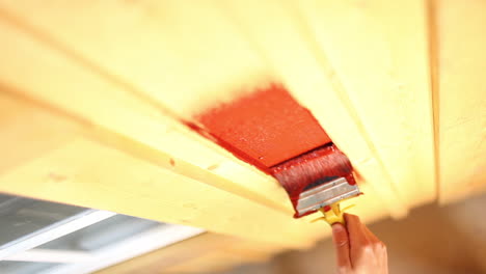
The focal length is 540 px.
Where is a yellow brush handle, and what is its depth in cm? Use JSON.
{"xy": [334, 214], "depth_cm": 77.6}
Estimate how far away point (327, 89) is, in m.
0.545
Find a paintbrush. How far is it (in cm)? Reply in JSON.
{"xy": [318, 182], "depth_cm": 74.0}
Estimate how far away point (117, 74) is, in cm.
47.1
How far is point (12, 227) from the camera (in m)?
0.779
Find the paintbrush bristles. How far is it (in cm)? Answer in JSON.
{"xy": [312, 169], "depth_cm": 71.3}
